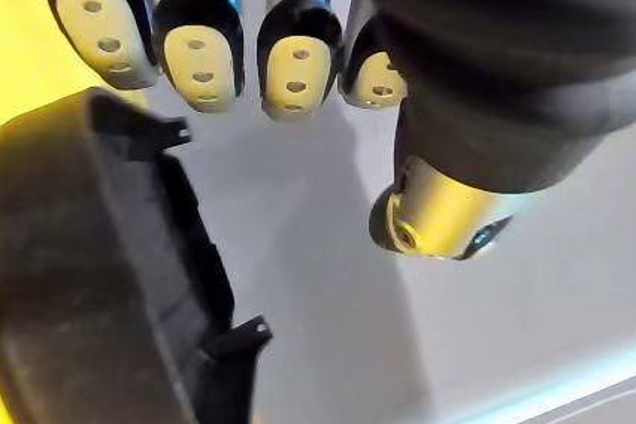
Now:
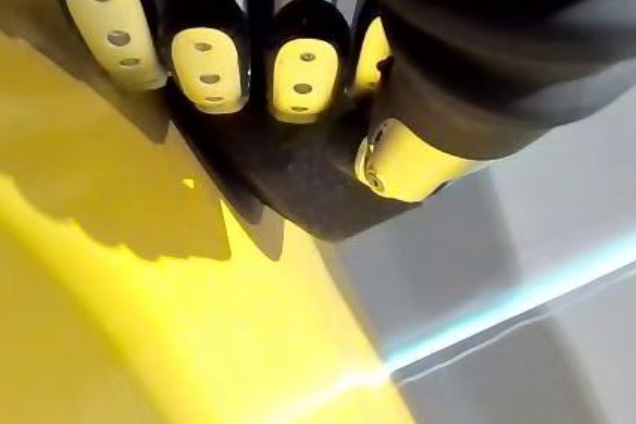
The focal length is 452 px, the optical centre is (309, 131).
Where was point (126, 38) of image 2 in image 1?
on the gripper
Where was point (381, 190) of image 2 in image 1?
on the gripper
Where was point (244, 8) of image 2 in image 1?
on the gripper
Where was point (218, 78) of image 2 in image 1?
on the gripper
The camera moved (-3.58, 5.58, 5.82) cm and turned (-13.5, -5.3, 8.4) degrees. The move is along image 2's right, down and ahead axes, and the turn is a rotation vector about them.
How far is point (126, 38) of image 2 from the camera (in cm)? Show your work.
Same point in image 1: it moves with the camera, so can't triangulate
Estimated depth ≈ 8.8 cm
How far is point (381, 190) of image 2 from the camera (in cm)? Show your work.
Same point in image 1: it moves with the camera, so can't triangulate
Estimated depth ≈ 11.8 cm
